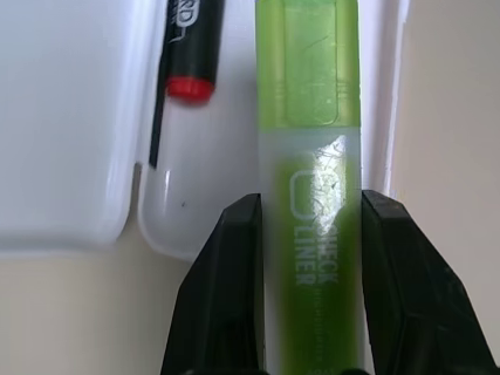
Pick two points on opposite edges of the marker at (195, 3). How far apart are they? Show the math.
Physical size ≈ 1.9 cm
Edges: (172, 1), (224, 7)
Size in pixels = sqrt((224 - 172)^2 + (7 - 1)^2) = 52 px
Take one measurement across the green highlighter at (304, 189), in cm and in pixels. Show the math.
Physical size ≈ 2.3 cm
Edges: (261, 191), (359, 188)
Size in pixels = sqrt((359 - 261)^2 + (191 - 188)^2) = 98 px
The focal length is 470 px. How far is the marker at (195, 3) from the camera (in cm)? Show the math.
Depth = focal length * physical size / size in pixels = 470 * 1.9 / 52 = 17.2 cm
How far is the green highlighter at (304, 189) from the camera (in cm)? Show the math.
Depth = focal length * physical size / size in pixels = 470 * 2.3 / 98 = 11.0 cm
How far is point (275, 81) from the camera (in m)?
0.108
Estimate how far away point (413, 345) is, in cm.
7.5
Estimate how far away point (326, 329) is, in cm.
10.7
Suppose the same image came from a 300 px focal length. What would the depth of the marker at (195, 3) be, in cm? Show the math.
Depth = focal length * physical size / size in pixels = 300 * 1.9 / 52 = 11.0 cm
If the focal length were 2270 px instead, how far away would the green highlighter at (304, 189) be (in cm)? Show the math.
Depth = focal length * physical size / size in pixels = 2270 * 2.3 / 98 = 53.3 cm
